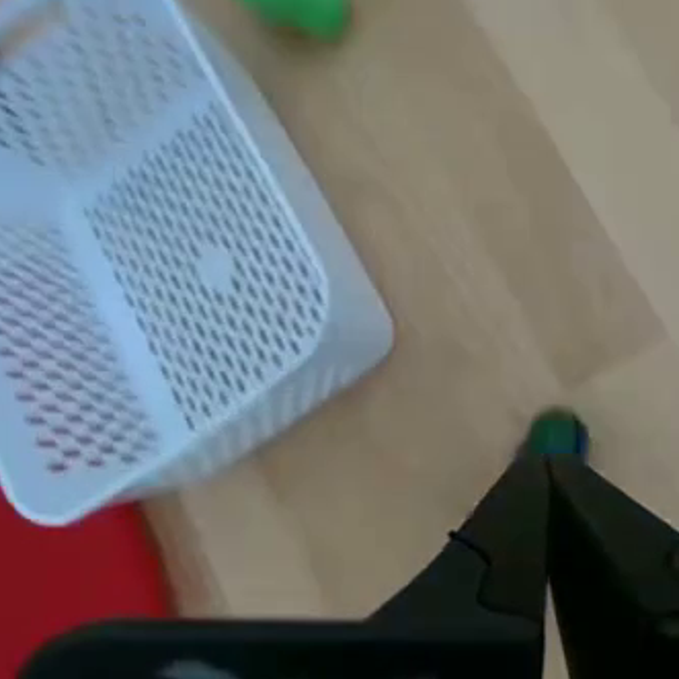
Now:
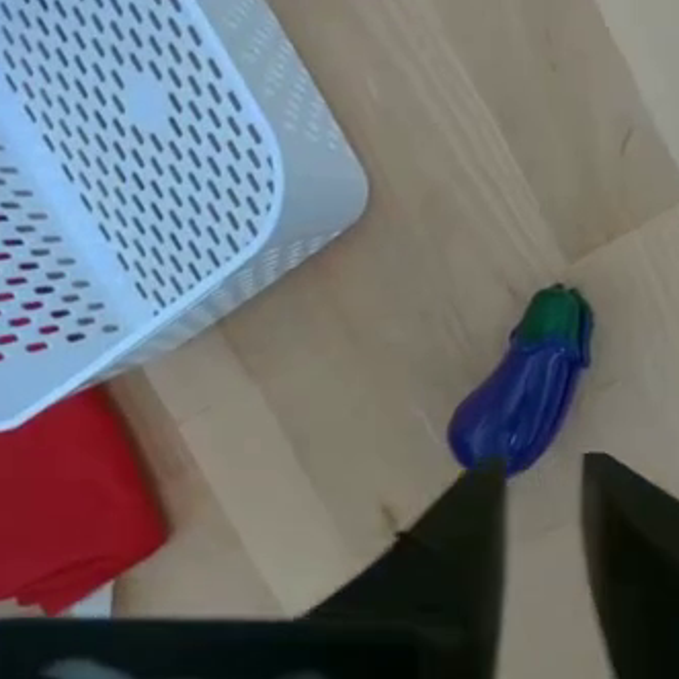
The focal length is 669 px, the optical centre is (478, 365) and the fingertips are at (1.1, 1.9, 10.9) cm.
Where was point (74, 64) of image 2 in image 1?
[161, 240]
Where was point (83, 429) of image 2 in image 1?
[119, 544]
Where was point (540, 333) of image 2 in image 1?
[543, 443]
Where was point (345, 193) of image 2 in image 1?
[374, 331]
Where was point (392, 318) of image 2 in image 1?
[409, 443]
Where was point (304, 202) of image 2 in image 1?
[342, 329]
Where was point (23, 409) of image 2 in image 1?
[79, 505]
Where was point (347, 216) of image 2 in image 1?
[375, 351]
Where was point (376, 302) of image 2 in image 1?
[395, 430]
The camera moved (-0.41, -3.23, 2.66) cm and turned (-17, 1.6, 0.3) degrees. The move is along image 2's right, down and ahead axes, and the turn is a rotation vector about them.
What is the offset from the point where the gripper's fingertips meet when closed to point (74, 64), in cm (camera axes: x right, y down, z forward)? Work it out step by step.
In image 1: (161, 240)
Lens distortion: small
With the camera's turn undone = (161, 240) rotated by (17, -1.6, -0.3) degrees = (100, 14)
Parallax in y = 14 - 64 = -50 px
Pixels from centre = 14 - 365 = -351 px
Depth = (focal length * move down - pixels from centre * move ahead) / parallax = (669 * (-3.23) - (-351) * 2.66) / (-50) = (-2160.87 - (-933.66)) / (-50) = -1227.21 / (-50) = 24.5 cm
Right of the camera: about -14.9 cm
Down from the camera: about -11.2 cm
From the fingertips = (right, down, depth) - fingertips = (-14.9, -11.2, 24.5) - (1.1, 1.9, 10.9) = (-16.0, -13.1, 13.6) cm
Between the fingers? no
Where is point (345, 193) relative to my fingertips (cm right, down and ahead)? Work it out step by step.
In image 1: (374, 331)
Lens distortion: small
With the camera's turn undone = (374, 331) rotated by (17, -1.6, -0.3) degrees = (347, 123)
Parallax in y = 123 - 193 = -70 px
Pixels from centre = 123 - 365 = -242 px
Depth = (focal length * move down - pixels from centre * move ahead) / parallax = (669 * (-3.23) - (-242) * 2.66) / (-70) = (-2160.87 - (-643.72)) / (-70) = -1517.15 / (-70) = 21.7 cm
Right of the camera = (x - centre x) * depth / focal length = (345 - 478) * 21.7 / 669 = -4.3 cm
Down from the camera = (y - centre y) * depth / focal length = (193 - 365) * 21.7 / 669 = -5.6 cm
From the fingertips = (right, down, depth) - fingertips = (-4.3, -5.6, 21.7) - (1.1, 1.9, 10.9) = (-5.4, -7.5, 10.8) cm
Between the fingers? no
